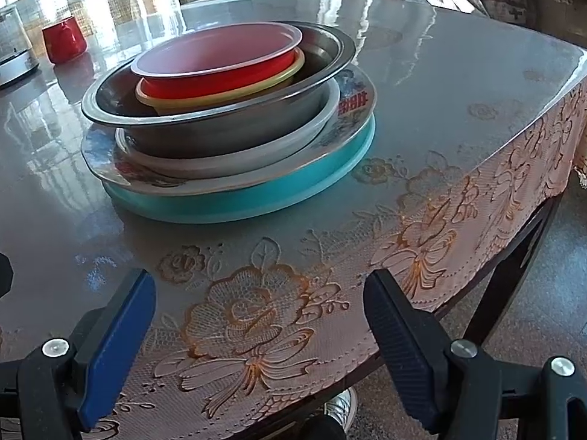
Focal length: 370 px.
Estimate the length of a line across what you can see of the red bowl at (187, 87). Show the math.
True span ≈ 9.0 cm
Edges: (144, 93), (292, 64)
Apparent span = √((292 - 144)² + (93 - 64)²) = 151 px
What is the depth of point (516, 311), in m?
0.882
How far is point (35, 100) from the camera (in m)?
0.506
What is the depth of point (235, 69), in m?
0.193
